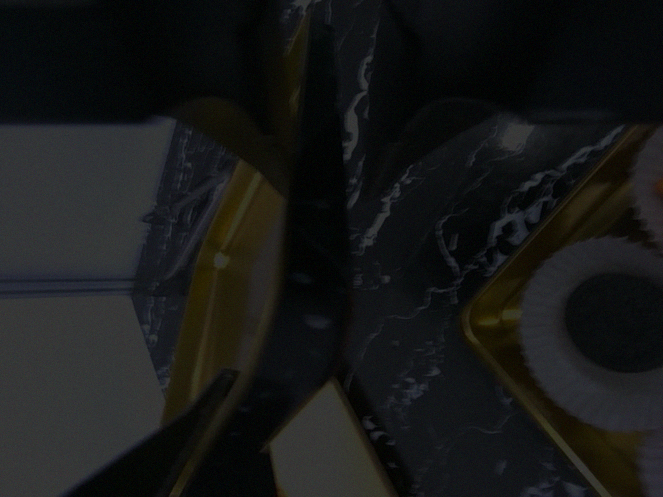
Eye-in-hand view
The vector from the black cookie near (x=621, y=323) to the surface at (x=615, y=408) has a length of 3.8 cm.
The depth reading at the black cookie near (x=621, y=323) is 18.7 cm.
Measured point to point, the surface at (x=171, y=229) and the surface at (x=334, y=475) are 46.2 cm apart.
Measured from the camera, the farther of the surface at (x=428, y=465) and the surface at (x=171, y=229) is the surface at (x=171, y=229).
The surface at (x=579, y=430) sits 18.9 cm from the camera.
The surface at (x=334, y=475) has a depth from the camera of 34.5 cm.
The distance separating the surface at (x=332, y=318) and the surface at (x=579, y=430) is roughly 16.7 cm.
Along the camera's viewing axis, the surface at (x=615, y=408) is 18.2 cm out.
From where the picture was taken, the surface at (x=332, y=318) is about 9.4 cm away.
